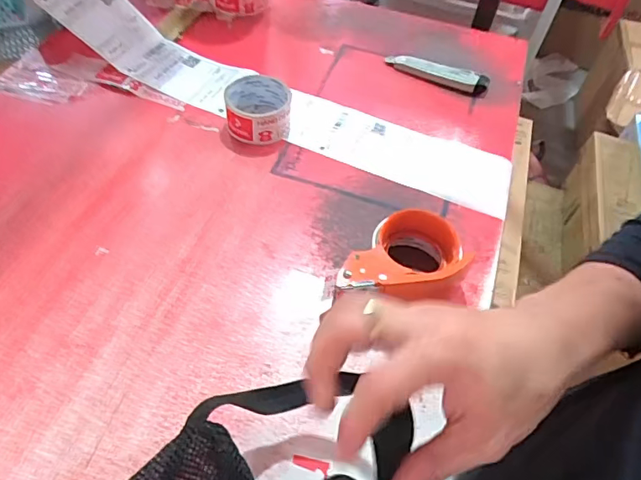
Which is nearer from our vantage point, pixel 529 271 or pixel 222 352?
pixel 222 352

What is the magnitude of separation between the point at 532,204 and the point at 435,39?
478mm

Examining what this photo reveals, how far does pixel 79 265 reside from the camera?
51.2 cm

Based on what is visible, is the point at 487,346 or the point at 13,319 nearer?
the point at 487,346

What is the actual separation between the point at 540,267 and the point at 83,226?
33.85 inches

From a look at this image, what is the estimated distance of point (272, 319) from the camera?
492 millimetres

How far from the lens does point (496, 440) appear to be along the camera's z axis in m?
0.23

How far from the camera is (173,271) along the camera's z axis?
516mm

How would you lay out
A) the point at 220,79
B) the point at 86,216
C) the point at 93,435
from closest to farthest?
the point at 93,435, the point at 86,216, the point at 220,79

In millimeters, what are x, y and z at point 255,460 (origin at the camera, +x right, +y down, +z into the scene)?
(-54, 184, 412)

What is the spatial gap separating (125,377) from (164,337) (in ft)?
0.16

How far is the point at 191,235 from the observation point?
1.788 ft

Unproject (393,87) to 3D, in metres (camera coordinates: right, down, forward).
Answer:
(0.107, -0.225, 0.730)

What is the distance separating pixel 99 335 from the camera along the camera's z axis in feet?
1.54

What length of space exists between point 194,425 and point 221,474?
37 mm

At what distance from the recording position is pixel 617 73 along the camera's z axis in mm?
2077

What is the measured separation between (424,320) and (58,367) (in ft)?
1.20

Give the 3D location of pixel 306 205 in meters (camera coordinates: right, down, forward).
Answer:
(-0.016, -0.041, 0.578)

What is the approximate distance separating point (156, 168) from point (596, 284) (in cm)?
49.3

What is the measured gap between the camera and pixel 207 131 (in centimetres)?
64.6

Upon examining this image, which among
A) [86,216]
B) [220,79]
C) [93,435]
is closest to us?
[93,435]

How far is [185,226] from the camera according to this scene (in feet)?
1.81

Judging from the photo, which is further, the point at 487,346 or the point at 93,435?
the point at 93,435
